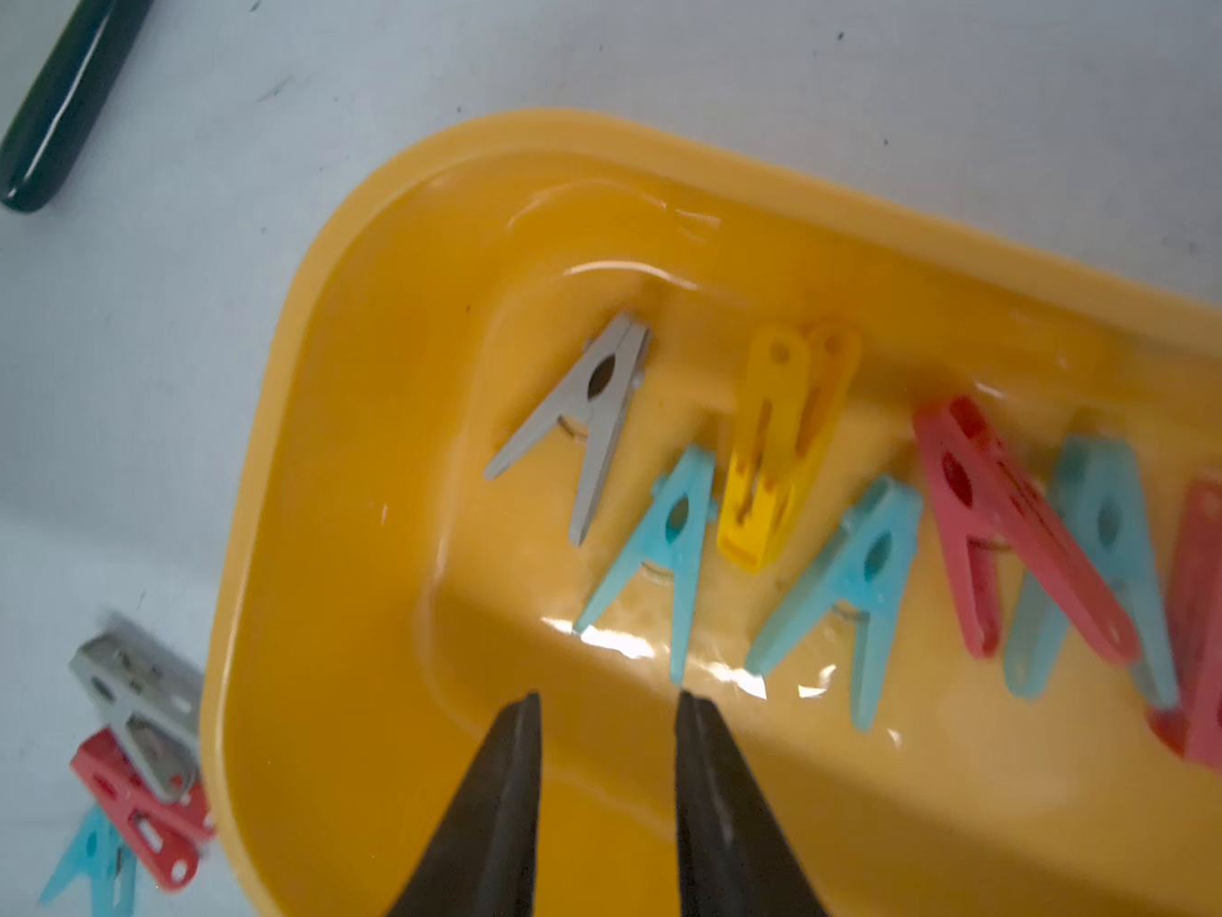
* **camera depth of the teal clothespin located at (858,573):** 14 cm
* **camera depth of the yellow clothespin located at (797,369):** 13 cm
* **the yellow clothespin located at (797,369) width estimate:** 2 cm
